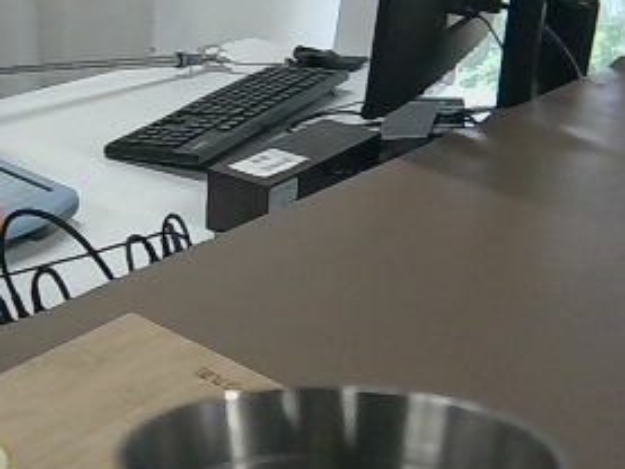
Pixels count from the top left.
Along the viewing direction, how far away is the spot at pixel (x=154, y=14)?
2445 millimeters
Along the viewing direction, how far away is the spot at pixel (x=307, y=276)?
795 millimeters
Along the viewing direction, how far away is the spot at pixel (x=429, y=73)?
1168 millimeters
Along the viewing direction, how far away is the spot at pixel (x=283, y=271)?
800 millimeters
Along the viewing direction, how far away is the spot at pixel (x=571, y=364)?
701 millimeters
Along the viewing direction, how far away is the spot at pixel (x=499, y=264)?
833 millimeters
